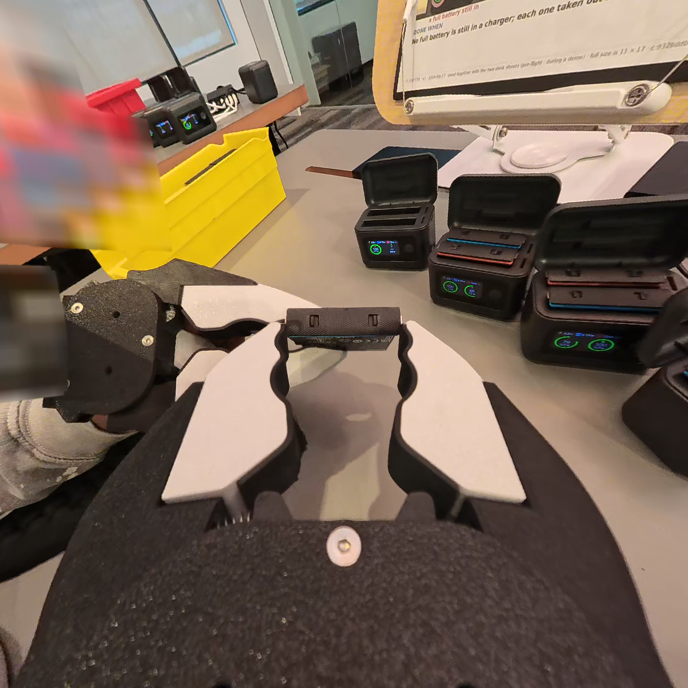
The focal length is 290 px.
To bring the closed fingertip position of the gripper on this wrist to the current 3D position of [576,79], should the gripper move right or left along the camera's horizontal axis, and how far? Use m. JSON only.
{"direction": "right", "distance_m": 0.179}

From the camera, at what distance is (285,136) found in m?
3.19

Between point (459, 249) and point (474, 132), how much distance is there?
0.26 meters

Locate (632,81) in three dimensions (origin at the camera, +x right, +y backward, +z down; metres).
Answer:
(0.203, -0.203, -0.185)

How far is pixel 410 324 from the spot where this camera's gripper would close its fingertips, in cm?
3.6

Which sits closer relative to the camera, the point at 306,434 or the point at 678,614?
the point at 678,614

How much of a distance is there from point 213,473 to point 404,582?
44mm

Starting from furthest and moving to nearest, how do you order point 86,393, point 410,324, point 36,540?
1. point 36,540
2. point 86,393
3. point 410,324

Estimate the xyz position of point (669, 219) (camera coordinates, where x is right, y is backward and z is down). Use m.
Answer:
(0.183, -0.162, -0.070)

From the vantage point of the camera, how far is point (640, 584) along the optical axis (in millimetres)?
135

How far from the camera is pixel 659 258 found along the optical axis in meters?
0.18

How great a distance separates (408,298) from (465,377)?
0.668 feet

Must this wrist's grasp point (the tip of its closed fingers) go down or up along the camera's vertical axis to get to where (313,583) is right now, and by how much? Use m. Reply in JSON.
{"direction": "down", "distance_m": 0.046}

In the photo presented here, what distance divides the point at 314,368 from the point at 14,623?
0.28 meters

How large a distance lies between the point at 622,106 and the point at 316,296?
11.07 inches

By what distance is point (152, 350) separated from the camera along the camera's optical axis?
0.488 ft

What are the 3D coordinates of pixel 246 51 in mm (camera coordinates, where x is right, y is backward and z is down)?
(-1108, -3287, -3336)

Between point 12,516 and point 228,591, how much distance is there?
0.32 m

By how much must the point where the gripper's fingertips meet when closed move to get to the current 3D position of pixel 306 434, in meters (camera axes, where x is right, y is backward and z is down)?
(-0.029, -0.083, 0.080)

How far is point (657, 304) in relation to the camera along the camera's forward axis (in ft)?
0.51

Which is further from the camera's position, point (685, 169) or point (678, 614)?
point (685, 169)

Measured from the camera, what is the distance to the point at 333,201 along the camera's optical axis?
17.96 inches

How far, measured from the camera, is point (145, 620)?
0.04m

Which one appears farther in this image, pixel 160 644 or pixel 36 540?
pixel 36 540

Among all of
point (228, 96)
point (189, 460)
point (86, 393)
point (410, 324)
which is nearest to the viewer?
point (189, 460)

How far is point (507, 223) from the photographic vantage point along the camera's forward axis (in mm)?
235

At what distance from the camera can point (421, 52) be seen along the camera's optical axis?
0.29 meters
